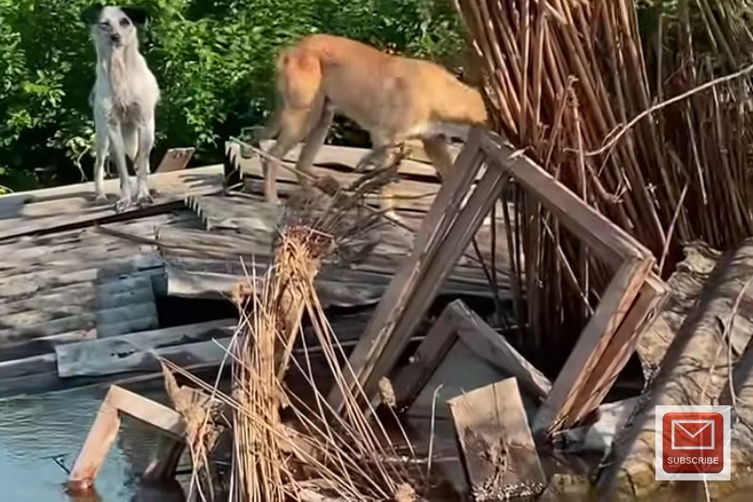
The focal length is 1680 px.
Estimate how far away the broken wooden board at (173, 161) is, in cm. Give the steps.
Edge pixels: (155, 173), (194, 148)
Real size ≈ 39.5 cm
Apparent size = √((194 - 155)² + (173 - 148)²) = 46 px
Distance from the camera = focal length × real size / apparent size = 1680 × 39.5 / 46 = 1442.6 cm
